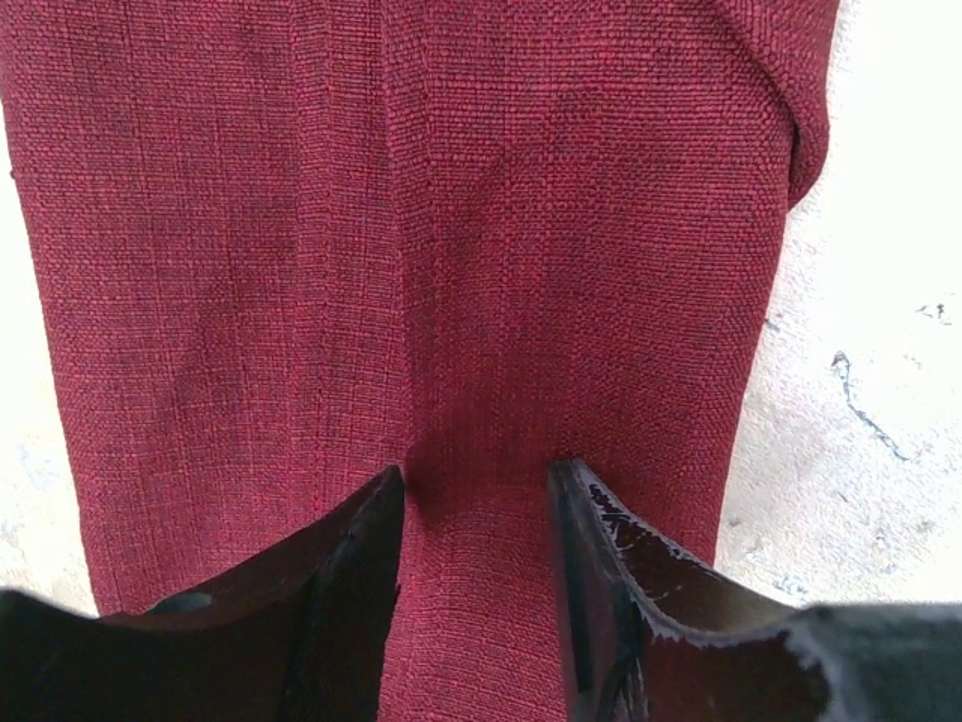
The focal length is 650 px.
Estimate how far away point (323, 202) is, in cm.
13.8
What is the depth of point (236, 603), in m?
0.070
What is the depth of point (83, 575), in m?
0.195
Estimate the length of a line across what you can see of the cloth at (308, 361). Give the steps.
True span ≈ 15.7 cm
Edges: (53, 361), (750, 361)
Span in pixels = 750 - 53 = 697 px
